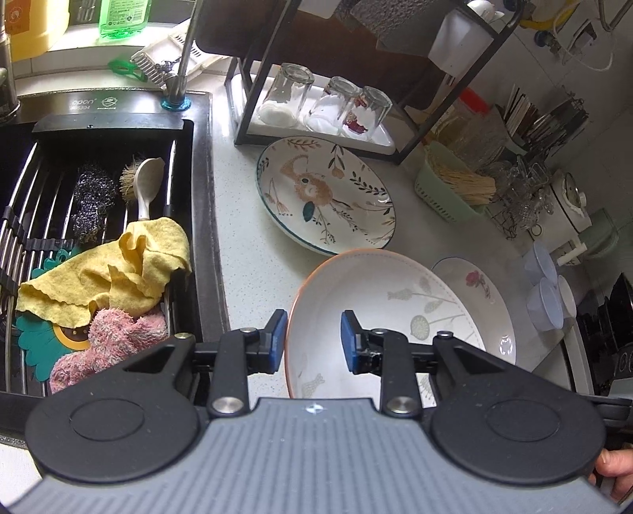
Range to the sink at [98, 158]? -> Estimated at 31.0 cm.
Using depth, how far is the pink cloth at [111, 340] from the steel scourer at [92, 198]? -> About 19.8 cm, straight-line.
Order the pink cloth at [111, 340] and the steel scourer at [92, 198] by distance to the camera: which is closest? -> Looks like the pink cloth.
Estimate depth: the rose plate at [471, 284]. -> Its depth is about 40.3 cm.
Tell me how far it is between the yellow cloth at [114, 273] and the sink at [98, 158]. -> They're about 18.0 cm apart.
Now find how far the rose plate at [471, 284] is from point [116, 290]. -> approx 46.4 cm
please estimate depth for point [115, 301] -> 24.8 cm.
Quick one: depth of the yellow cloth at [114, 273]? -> Roughly 25.4 cm.
